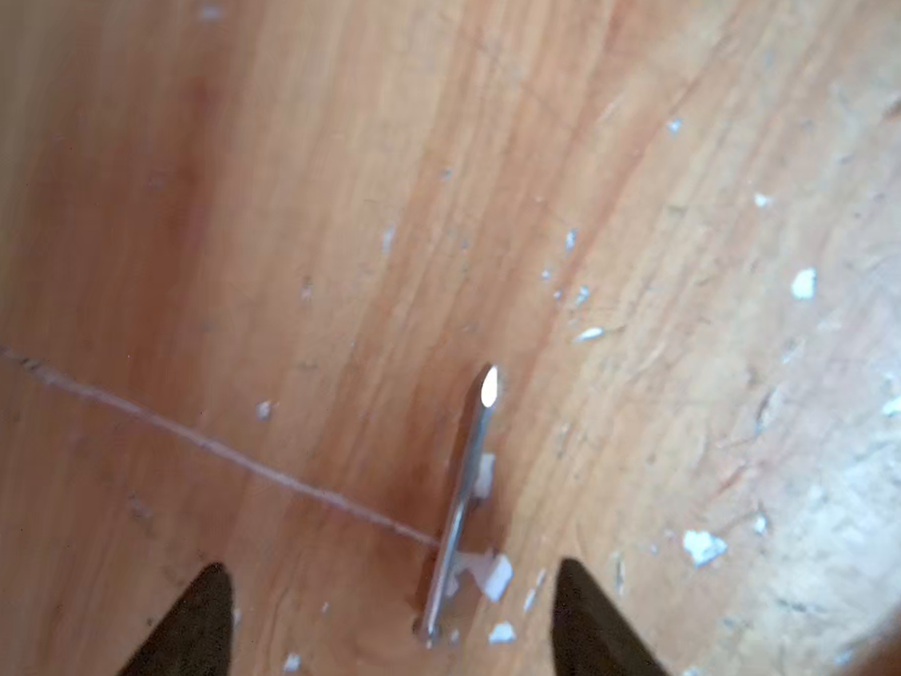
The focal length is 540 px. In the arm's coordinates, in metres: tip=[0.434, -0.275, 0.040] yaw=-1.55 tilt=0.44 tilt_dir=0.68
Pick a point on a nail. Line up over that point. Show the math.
Nail: pixel (462, 503)
Where the gripper would land: (424, 511)
Gap right in the image ≈ 0.009 m
Gap up in the image ≈ 0.003 m
Image right, in the arm's axes = (cos(yaw), sin(yaw)) = (cos(-1.55), sin(-1.55)) = (0.021, -1.000)
Image up, in the arm's axes = (-sin(yaw), cos(yaw)) = (1.000, 0.021)
Move = gap right * image right + gap up * image up = 0.009 * (0.021, -1.000) + 0.003 * (1.000, 0.021) = (0.003, -0.009) m
Target = tip + move = (0.434, -0.275) + (0.003, -0.009) = (0.437, -0.284) m
Length of the move = sqrt(0.003^2 + (-0.009)^2) = 0.009 m
Lined up before the move (within 0.02 m)? 0.009 < 0.02, so yes
